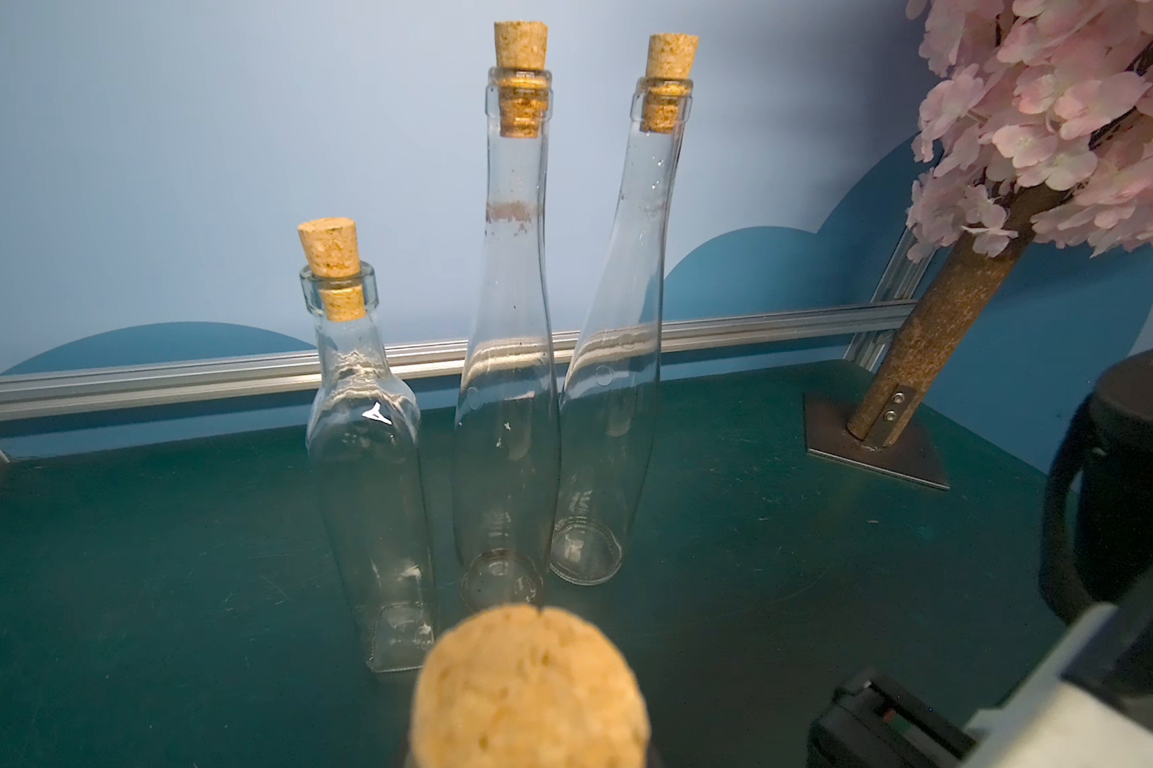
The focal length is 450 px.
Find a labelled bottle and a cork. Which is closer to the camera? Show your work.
Labelled bottle: at (610, 385), depth ≈ 27.9 cm
Cork: at (673, 48), depth ≈ 20.3 cm
Depths: 20.3 < 27.9
Closer: cork
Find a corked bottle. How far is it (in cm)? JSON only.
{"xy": [507, 407], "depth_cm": 24.7}
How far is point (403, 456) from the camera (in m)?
0.219
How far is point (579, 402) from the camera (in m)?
0.294
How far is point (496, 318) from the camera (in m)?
0.230
